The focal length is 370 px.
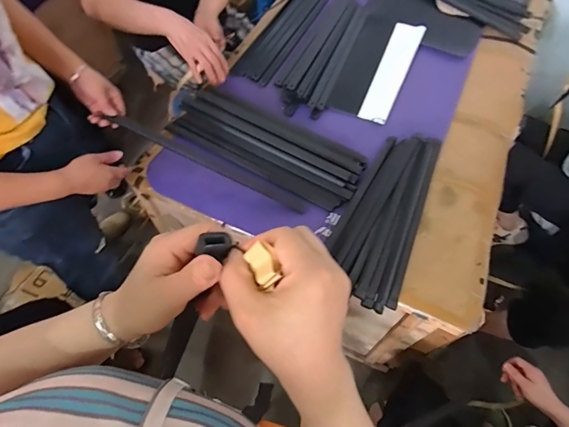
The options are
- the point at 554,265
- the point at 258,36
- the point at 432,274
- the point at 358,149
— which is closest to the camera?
the point at 432,274

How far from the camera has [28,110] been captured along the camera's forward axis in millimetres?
633

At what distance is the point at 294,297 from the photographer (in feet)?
0.761

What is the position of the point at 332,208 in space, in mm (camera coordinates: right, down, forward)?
(104, -12, 807)

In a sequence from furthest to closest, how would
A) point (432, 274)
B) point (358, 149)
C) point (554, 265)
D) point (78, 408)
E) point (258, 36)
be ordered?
point (554, 265)
point (258, 36)
point (358, 149)
point (432, 274)
point (78, 408)

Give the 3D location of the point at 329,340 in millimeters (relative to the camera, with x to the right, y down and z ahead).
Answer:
(30, 83, 242)

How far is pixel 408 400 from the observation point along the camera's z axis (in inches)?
32.21

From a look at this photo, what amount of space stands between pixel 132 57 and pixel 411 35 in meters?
1.311

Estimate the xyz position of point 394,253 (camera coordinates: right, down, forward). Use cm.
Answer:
(21.5, 7.9, 72.5)

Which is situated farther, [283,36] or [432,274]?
[283,36]

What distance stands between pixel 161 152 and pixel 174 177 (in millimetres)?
64

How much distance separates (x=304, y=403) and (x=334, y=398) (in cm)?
2.0

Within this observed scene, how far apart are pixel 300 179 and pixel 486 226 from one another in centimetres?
42.6

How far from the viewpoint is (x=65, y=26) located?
1.509 meters

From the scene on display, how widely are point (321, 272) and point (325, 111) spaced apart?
796 millimetres

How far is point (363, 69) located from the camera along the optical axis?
3.418ft

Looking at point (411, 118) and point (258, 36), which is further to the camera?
point (258, 36)

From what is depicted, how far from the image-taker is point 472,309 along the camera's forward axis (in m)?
0.704

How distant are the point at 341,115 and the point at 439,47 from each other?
415mm

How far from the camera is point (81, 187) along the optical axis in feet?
2.202

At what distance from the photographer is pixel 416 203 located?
78.9cm

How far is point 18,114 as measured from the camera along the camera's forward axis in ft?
2.028

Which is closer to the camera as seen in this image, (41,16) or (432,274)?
(432,274)
